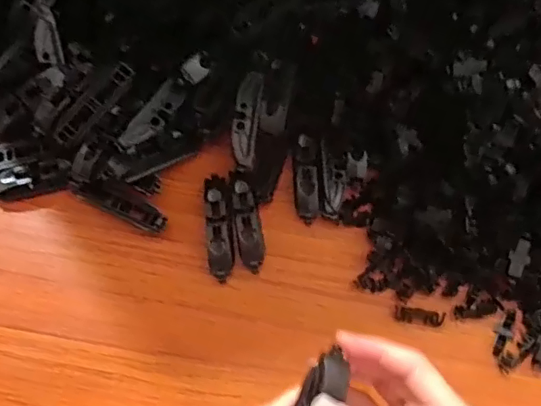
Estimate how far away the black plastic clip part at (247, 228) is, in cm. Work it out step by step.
Opposite edges: (238, 170), (254, 273)
True size ≈ 7.7 cm
Apparent size = √((254 - 238)² + (273 - 170)²) = 104 px
Focal length ≈ 530 px
Distance from the camera = focal length · true size / apparent size = 530 · 7.7 / 104 = 39.2 cm
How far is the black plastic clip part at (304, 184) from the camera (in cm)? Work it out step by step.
Opposite edges: (304, 133), (307, 223)
True size ≈ 6.7 cm
Apparent size = √((307 - 304)² + (223 - 133)²) = 90 px
Distance from the camera = focal length · true size / apparent size = 530 · 6.7 / 90 = 39.5 cm
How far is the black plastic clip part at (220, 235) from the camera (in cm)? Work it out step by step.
Opposite edges: (214, 174), (222, 283)
True size ≈ 8.1 cm
Apparent size = √((222 - 214)² + (283 - 174)²) = 109 px
Distance from the camera = focal length · true size / apparent size = 530 · 8.1 / 109 = 39.4 cm
